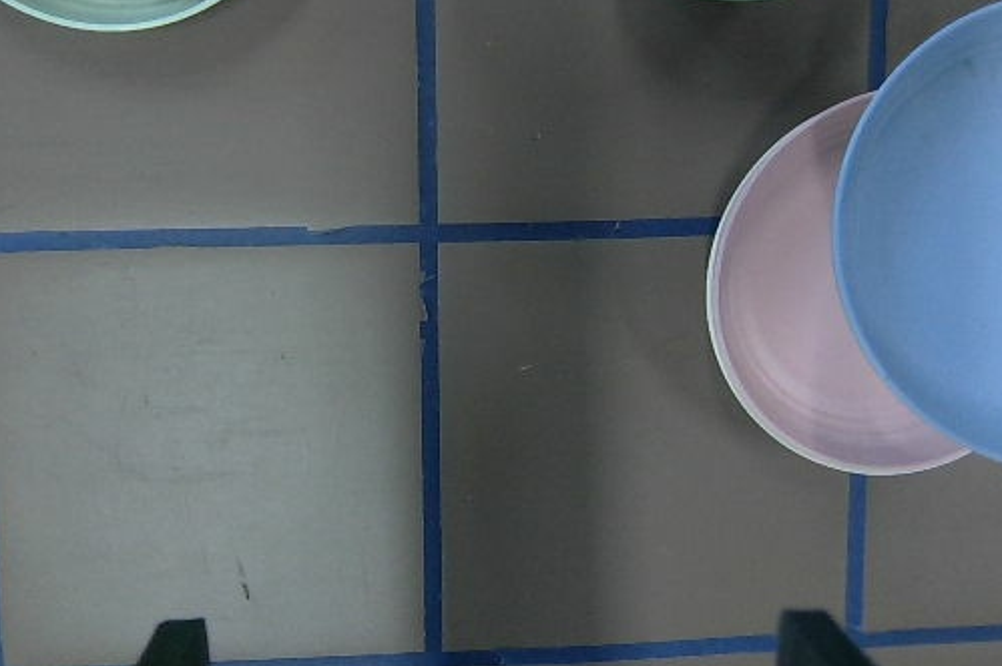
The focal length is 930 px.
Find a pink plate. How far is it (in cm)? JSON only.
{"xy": [792, 360], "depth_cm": 50.5}
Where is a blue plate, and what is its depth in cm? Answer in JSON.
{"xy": [942, 207], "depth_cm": 45.4}
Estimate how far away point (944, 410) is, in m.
0.442
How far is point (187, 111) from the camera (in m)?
0.483
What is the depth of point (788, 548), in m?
0.527
